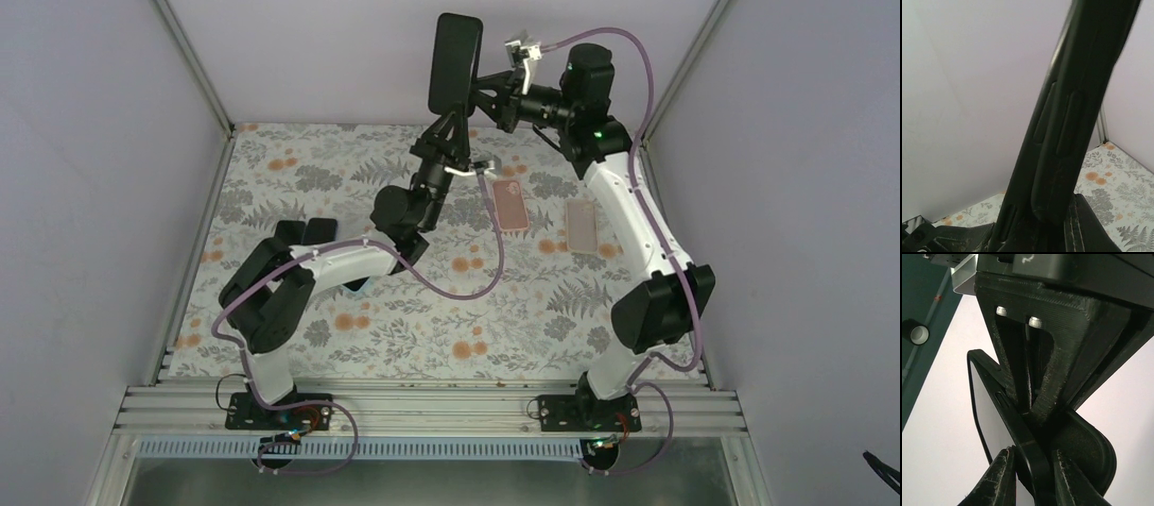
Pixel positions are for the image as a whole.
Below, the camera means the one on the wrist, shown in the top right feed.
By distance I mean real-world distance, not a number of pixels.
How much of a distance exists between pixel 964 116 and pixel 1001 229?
68.0cm

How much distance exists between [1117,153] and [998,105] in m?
0.443

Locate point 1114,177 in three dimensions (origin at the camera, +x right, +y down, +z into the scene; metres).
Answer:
(0.270, 0.162, 0.676)

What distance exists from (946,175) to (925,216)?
0.179m

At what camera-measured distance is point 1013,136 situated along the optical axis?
31.32 inches

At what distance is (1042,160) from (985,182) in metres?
0.811

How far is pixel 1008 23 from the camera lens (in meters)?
0.657

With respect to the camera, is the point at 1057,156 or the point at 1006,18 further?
the point at 1006,18

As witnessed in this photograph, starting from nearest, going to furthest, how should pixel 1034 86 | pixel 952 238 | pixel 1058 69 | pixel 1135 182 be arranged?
pixel 1058 69, pixel 952 238, pixel 1135 182, pixel 1034 86

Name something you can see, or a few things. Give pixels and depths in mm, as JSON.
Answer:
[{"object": "black case", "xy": [1067, 121], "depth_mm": 60}]

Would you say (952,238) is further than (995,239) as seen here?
Yes

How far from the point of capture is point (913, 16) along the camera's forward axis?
601 mm

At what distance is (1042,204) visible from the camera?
68 millimetres

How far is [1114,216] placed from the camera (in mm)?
560

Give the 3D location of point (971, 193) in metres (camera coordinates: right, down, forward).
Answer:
(-0.202, 0.243, 0.839)

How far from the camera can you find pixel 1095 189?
0.660 m

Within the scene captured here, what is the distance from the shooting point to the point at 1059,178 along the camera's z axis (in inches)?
2.57

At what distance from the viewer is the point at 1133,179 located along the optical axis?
0.642 metres
